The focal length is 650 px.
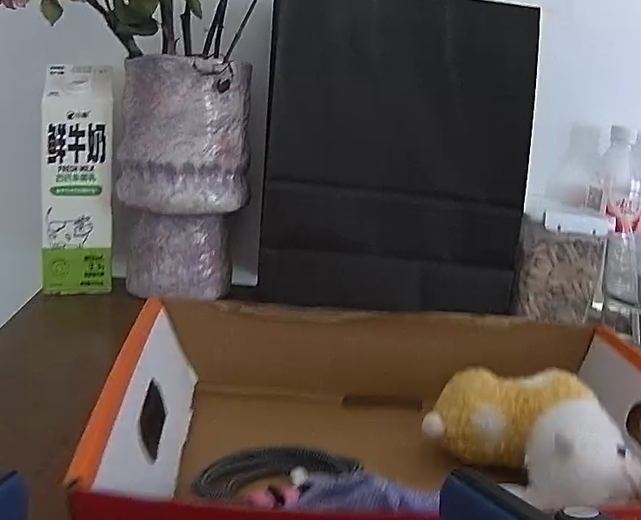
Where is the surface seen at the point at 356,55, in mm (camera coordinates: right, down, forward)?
(38, -196, 599)

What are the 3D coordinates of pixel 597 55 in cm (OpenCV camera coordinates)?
(33.9, -25.0, 70.9)

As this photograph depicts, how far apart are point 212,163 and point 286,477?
1.107ft

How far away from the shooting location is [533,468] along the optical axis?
1.040 ft

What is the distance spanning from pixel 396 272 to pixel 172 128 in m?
0.256

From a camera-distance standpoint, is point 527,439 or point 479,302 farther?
point 479,302

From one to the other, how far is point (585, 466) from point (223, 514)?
192 millimetres

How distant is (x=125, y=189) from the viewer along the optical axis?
605 millimetres

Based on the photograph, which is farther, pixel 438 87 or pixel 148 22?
pixel 438 87

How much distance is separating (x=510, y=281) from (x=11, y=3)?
53.1 centimetres

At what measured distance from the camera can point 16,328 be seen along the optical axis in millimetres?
530

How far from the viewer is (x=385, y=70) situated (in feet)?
1.977

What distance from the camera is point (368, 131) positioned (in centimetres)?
61.0

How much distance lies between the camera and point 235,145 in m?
0.613

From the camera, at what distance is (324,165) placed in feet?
2.009

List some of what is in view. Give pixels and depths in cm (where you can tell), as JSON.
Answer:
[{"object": "purple cloth", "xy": [363, 494], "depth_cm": 22.1}, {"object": "flower vase", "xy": [185, 178], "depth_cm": 59.2}, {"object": "coiled black cable", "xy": [276, 468]}, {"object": "plush sheep", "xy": [545, 429], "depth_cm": 33.0}]

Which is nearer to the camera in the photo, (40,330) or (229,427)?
(229,427)

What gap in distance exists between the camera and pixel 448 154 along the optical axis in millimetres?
616
